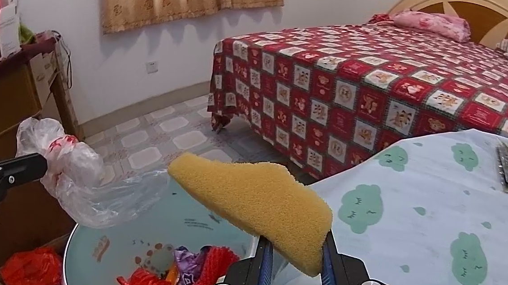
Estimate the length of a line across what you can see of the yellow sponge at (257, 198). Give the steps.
Physical size ≈ 3.3 cm
Endpoints: (238, 227), (281, 165)
Size in pixels = √((281 - 238)² + (227 - 165)²) = 75 px
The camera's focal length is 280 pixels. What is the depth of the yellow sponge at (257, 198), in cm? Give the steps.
Distance from the camera = focal length · physical size / size in pixels = 280 · 3.3 / 75 = 12.3 cm
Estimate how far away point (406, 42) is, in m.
1.281
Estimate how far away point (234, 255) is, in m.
0.352
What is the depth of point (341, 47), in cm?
99.9
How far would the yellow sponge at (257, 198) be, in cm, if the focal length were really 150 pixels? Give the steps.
Distance from the camera = focal length · physical size / size in pixels = 150 · 3.3 / 75 = 6.6 cm
